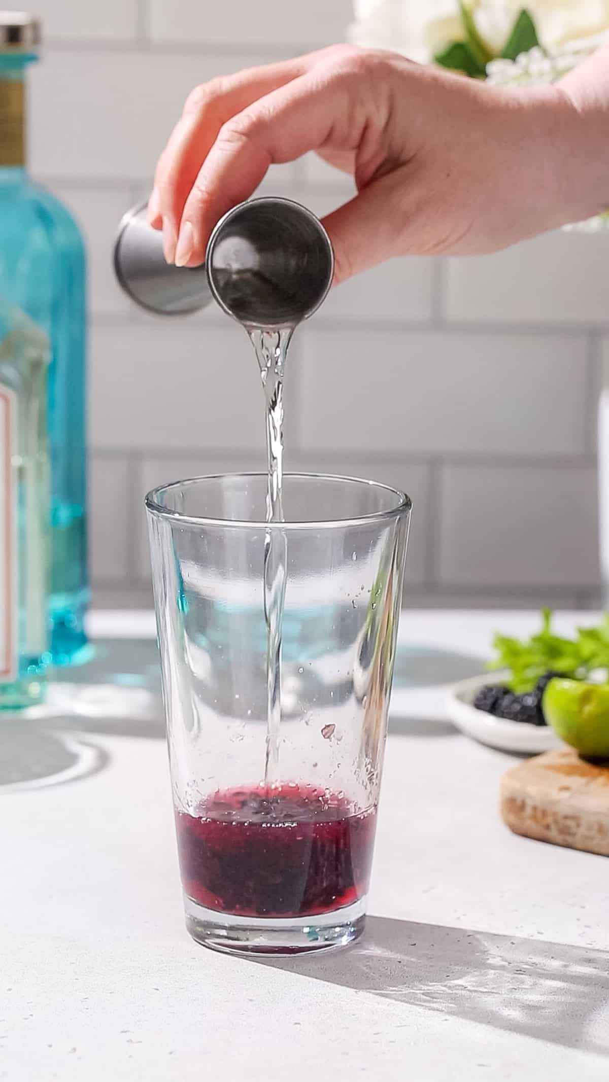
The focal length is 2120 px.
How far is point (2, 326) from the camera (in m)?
0.940
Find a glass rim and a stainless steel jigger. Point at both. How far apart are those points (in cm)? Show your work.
Glass rim: at (278, 526), depth ≈ 68.1 cm
Stainless steel jigger: at (235, 267), depth ≈ 74.1 cm
Difference in the image plane ≈ 9.2 cm
Depth difference = 74.1 - 68.1 = 6.0 cm
Total distance = √(difference in the image plane² + depth difference²) = √(9.2² + 6.0²) = 11.0 cm
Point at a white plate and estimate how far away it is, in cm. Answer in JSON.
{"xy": [496, 725], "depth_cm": 88.4}
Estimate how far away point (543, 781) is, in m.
0.802
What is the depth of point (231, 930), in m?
0.703
